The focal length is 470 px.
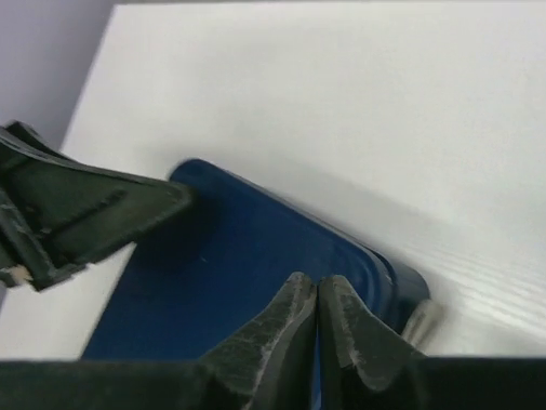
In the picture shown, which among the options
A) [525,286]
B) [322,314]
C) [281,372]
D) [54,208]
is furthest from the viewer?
[54,208]

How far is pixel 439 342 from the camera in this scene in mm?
253

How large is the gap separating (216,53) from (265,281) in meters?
0.261

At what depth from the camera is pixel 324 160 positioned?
1.097 ft

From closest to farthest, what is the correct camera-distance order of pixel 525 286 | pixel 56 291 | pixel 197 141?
pixel 525 286
pixel 197 141
pixel 56 291

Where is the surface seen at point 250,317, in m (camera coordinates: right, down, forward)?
(-0.012, 0.061, 0.254)

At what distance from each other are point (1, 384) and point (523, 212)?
0.861 ft

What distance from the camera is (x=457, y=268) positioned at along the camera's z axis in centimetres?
25.8

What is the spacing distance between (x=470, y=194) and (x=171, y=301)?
193 mm

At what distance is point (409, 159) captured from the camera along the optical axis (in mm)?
295

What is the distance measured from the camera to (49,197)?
0.257 meters

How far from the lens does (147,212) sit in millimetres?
263

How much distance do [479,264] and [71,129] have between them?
47.2 centimetres

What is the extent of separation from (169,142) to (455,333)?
0.305m

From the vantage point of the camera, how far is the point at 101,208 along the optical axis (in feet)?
0.854

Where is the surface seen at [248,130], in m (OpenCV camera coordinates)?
(-0.019, -0.060, 0.389)

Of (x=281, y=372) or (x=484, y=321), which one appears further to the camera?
(x=484, y=321)

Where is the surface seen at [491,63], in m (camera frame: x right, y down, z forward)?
(0.134, -0.087, 0.278)

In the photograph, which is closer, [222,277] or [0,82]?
[222,277]

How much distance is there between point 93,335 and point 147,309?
5.7 centimetres

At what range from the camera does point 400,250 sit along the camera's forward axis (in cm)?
28.2

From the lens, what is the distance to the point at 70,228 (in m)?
0.257

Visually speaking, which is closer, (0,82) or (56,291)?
(56,291)
